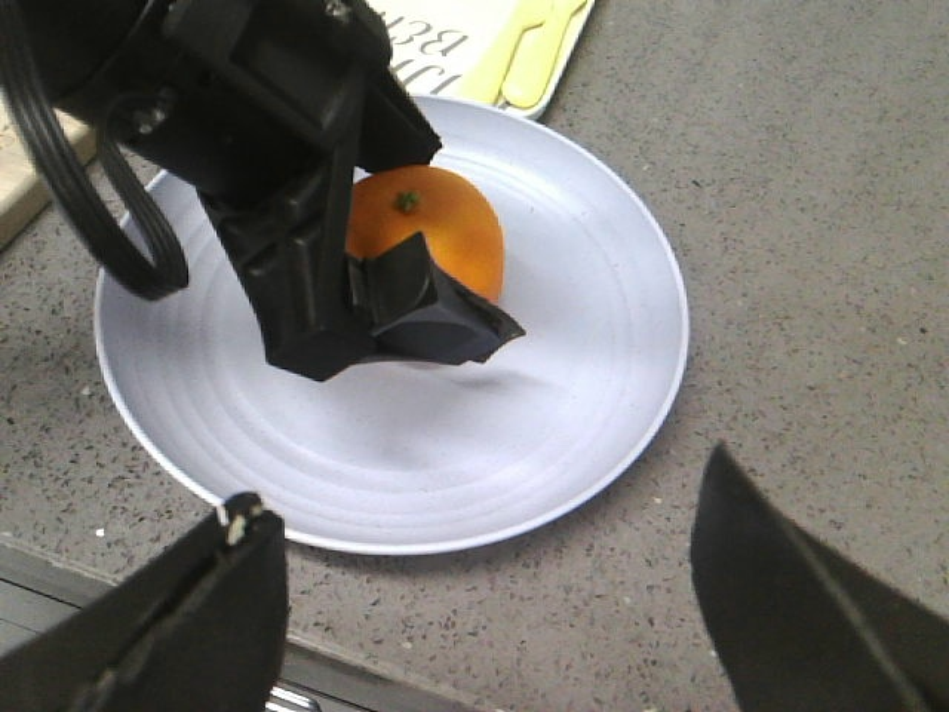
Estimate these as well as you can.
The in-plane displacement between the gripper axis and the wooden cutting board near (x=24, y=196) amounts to 7.8 inches left and 0.7 inches up.
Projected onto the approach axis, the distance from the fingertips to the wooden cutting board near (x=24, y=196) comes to 8.7 inches.
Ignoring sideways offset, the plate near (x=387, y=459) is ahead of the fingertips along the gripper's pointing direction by 5.6 inches.
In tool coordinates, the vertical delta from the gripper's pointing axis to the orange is 1.0 inches up.
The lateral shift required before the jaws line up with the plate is 1.4 inches left.
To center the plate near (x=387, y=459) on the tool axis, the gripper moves 1.4 inches left and 2.6 inches down.
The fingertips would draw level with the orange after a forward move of 6.5 inches.
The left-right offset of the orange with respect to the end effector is 1.1 inches left.
